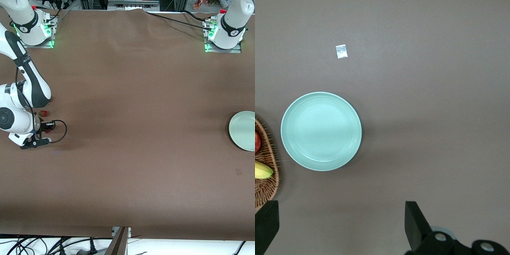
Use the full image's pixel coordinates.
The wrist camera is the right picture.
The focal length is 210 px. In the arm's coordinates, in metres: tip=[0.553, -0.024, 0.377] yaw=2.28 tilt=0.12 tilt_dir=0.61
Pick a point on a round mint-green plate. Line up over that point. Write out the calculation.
Round mint-green plate: at (322, 130)
Where the gripper would land: (353, 118)
Error right in the picture ≈ -0.081 m
Error up in the picture ≈ -0.031 m
Picture right, in the arm's axes = (cos(yaw), sin(yaw)) = (cos(2.28), sin(2.28)) = (-0.651, 0.759)
Picture up, in the arm's axes = (-sin(yaw), cos(yaw)) = (-0.759, -0.651)
Move = error right × picture right + error up × picture up = -0.081 × (-0.651, 0.759) + (-0.031) × (-0.759, -0.651) = (0.076, -0.041) m
Goal = tip + move = (0.553, -0.024) + (0.076, -0.041) = (0.629, -0.065) m
Distance to move = √(0.076² + (-0.041)²) = 0.086 m
Lined up to begin with (within 0.02 m)? 0.086 ≥ 0.02, so no
